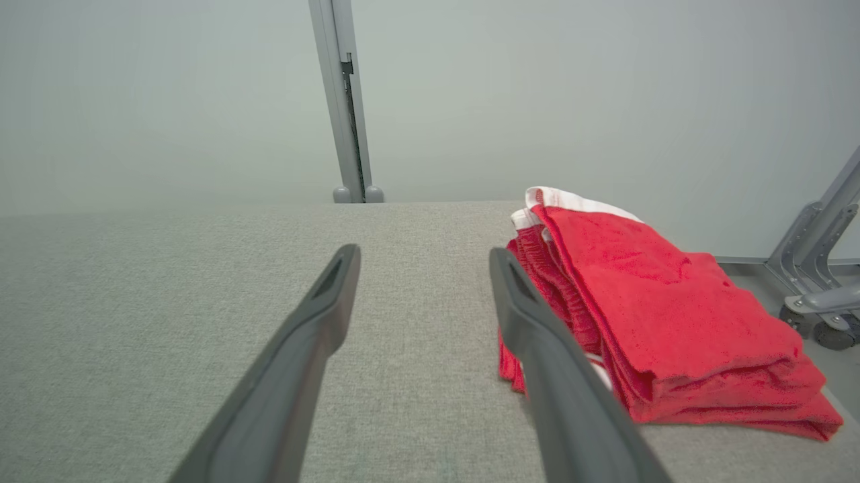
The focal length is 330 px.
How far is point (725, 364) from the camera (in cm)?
17.3
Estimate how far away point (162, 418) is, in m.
0.20
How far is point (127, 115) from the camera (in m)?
0.63
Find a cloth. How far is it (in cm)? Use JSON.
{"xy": [709, 364], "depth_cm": 17.3}
